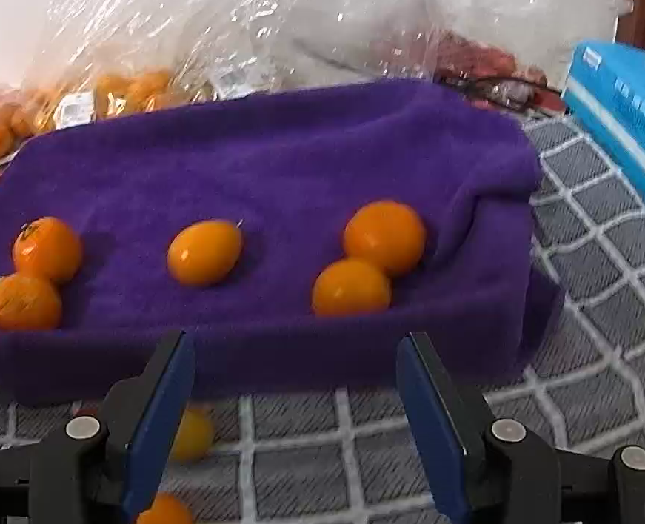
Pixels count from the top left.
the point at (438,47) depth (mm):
322
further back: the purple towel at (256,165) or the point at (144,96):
point at (144,96)
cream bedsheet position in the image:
Cream bedsheet not visible
